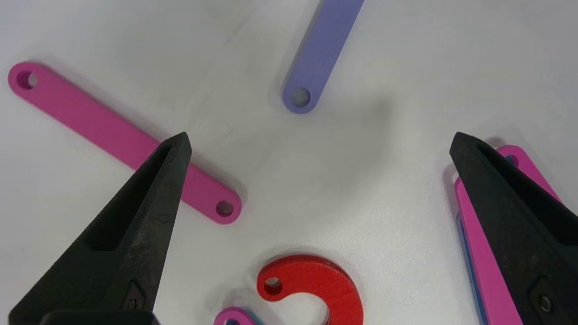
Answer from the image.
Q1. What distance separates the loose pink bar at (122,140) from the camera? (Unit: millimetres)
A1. about 167 mm

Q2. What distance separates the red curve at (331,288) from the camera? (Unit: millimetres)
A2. about 182 mm

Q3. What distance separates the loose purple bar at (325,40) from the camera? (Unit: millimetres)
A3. about 164 mm

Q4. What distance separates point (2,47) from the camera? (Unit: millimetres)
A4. about 169 mm

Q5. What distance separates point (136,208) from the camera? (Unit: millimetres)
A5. about 90 mm

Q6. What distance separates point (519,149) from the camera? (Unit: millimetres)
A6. about 168 mm

